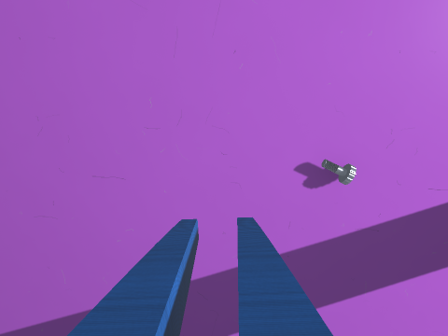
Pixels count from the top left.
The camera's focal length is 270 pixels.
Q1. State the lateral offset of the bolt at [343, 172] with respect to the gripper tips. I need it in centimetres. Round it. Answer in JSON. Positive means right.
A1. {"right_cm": 11}

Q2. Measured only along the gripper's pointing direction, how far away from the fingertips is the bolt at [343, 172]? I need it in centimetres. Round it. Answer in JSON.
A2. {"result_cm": 12}

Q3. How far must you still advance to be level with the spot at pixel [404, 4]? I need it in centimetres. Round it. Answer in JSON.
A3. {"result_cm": 13}

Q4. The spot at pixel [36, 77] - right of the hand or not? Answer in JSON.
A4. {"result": false}

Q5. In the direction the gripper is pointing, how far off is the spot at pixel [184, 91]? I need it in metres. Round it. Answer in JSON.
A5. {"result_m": 0.14}

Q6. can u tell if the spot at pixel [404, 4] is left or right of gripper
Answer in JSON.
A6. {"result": "right"}

